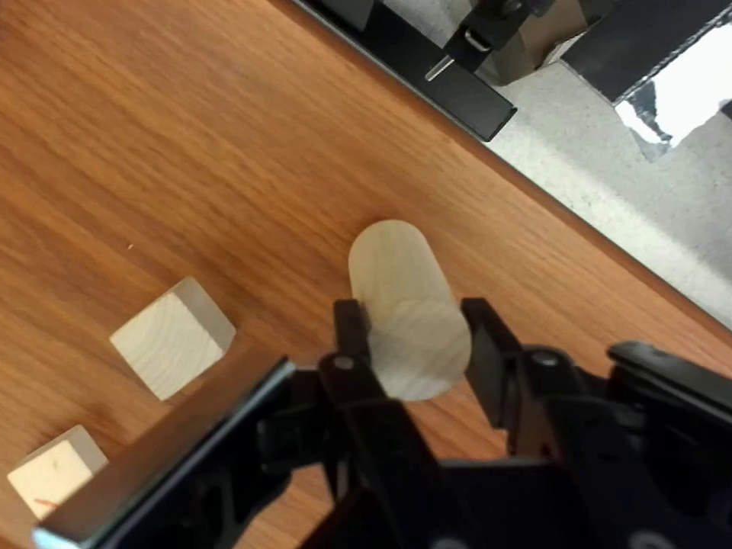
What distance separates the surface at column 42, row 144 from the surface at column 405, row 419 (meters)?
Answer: 0.195
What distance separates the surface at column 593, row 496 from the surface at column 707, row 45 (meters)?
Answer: 0.253
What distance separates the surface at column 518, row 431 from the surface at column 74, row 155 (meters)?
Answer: 0.193
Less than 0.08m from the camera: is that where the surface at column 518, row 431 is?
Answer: No
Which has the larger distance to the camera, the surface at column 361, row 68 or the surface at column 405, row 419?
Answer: surface at column 361, row 68
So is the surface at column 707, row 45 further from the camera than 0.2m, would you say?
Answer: Yes
